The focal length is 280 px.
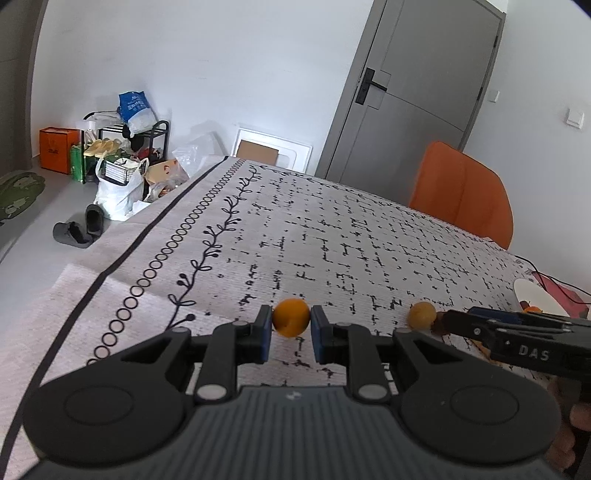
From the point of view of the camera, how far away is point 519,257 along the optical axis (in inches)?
20.07

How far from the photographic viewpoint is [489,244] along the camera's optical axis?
505 millimetres

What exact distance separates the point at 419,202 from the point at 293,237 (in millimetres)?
510

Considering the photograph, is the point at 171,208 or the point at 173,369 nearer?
the point at 173,369

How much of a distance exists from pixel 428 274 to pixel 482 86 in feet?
5.868

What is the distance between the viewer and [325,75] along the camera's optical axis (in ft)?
4.458

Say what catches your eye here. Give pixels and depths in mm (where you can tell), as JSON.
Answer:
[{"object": "plate", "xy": [535, 295]}, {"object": "cable", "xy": [541, 276]}, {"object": "small orange fruit", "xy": [291, 316], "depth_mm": 138}, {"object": "patterned tablecloth", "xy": [332, 240], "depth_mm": 306}]

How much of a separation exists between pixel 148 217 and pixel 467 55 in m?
1.948

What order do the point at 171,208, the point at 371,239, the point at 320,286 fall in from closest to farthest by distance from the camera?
the point at 320,286, the point at 171,208, the point at 371,239

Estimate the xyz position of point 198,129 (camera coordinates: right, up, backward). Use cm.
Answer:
(-60.5, 74.6, -155.9)

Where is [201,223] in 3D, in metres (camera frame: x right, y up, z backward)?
(-0.092, 0.024, -0.265)

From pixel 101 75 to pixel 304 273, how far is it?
2126 millimetres

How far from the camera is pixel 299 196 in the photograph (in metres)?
0.388

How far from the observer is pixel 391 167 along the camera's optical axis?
162.5cm

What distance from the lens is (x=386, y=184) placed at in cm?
168.6

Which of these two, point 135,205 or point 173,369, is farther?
point 135,205

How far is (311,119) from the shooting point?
1.510 m

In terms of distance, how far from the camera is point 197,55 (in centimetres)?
130.1
